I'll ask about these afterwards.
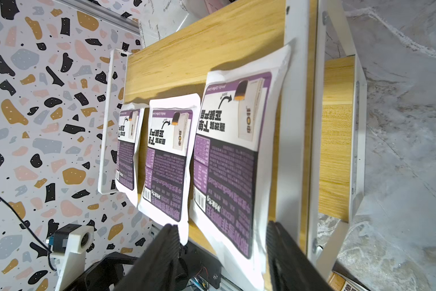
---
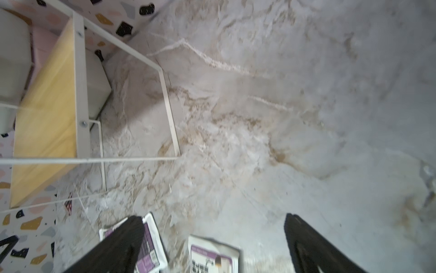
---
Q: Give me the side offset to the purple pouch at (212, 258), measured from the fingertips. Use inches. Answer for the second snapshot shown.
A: Left by 0.2 inches
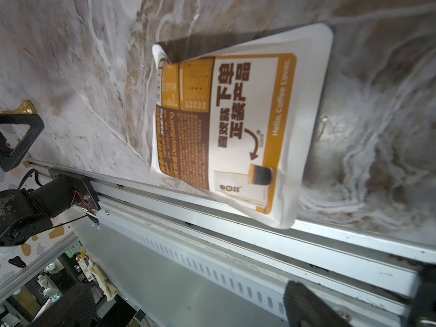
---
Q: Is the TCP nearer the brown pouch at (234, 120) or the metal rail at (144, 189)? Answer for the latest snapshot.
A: The brown pouch
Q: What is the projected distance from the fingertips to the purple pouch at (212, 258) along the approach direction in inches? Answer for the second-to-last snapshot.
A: Approximately 2.9 inches
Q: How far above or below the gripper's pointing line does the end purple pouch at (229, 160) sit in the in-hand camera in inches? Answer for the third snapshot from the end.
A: Up by 0.5 inches
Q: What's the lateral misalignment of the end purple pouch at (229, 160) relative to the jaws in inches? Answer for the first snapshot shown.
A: Right by 0.1 inches
